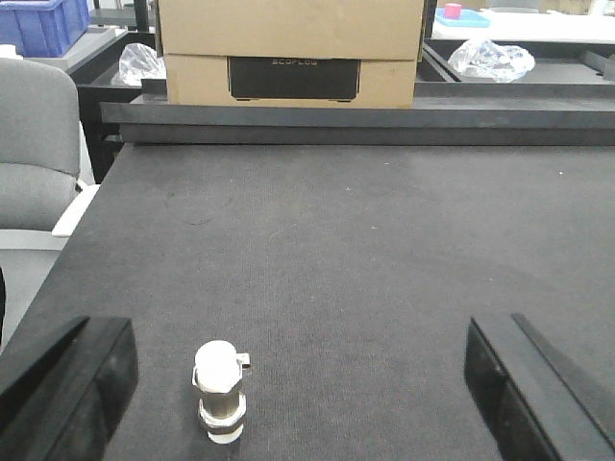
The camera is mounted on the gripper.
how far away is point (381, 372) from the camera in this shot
483 mm from the camera.
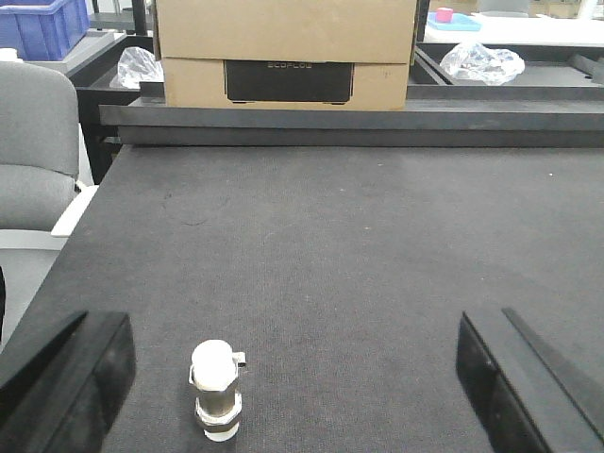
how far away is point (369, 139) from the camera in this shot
924 mm from the camera.
